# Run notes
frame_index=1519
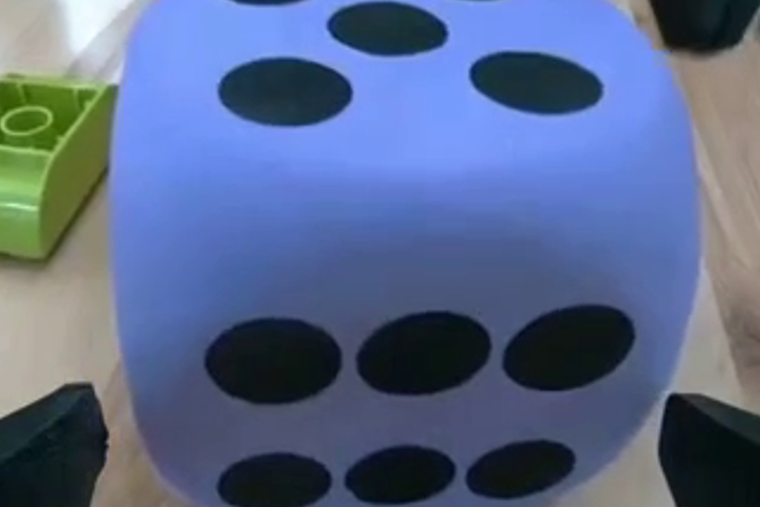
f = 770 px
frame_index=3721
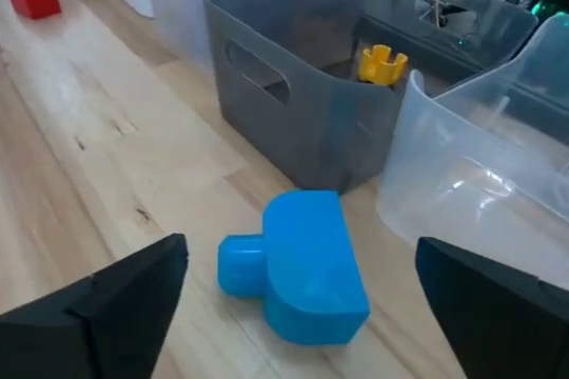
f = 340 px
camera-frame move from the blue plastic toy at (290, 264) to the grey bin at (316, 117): 1.4 centimetres right, 6.6 centimetres up and 2.8 centimetres forward
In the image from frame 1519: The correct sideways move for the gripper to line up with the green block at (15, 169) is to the left.
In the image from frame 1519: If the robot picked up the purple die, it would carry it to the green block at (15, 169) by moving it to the left in the frame.
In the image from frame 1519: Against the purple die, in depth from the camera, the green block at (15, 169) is farther.
